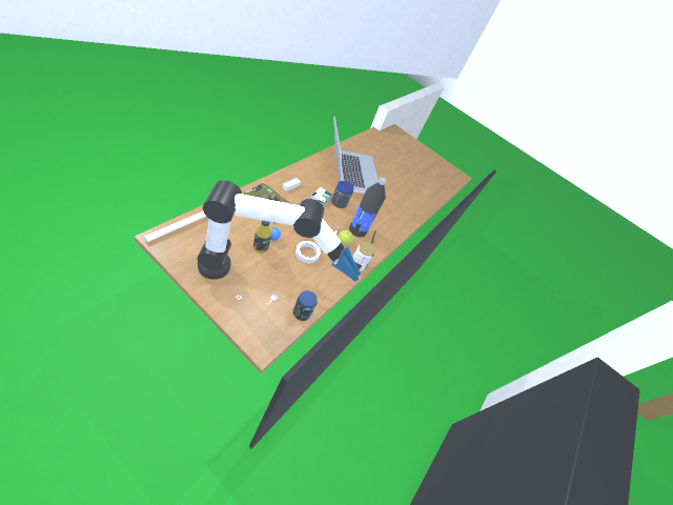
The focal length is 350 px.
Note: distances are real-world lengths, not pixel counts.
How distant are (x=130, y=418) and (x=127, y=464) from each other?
0.199 meters

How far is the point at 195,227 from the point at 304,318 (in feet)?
1.884

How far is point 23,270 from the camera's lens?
1.972 meters

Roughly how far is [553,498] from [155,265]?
2246mm

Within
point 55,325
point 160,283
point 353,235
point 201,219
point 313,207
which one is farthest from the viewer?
point 160,283

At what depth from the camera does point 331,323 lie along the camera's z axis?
7.635 feet

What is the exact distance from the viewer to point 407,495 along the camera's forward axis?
5.995 feet

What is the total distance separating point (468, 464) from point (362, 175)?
149.1 cm

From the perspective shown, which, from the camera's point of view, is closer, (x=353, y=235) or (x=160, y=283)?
(x=353, y=235)

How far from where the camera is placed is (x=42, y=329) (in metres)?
1.817

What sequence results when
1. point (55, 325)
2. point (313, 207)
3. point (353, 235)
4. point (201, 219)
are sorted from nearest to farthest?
point (313, 207), point (201, 219), point (353, 235), point (55, 325)

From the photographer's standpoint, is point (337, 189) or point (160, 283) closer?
point (337, 189)

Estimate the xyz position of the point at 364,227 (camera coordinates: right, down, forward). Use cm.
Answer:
(12.5, -11.1, 156.5)

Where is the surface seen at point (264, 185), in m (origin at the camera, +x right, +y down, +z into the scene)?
(-0.337, -0.312, 1.629)

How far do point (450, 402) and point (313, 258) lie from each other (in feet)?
4.825

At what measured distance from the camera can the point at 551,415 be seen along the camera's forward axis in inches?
51.92

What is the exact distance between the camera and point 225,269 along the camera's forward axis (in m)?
1.265

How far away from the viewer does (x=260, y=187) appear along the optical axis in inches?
63.50

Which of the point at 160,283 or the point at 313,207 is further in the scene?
the point at 160,283

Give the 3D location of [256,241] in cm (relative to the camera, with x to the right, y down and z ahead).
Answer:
(-31.3, -4.3, 135.6)

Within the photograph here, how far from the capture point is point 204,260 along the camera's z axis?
3.923 ft

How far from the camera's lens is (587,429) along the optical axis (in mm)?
1124

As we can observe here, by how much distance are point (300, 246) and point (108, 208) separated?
5.603ft
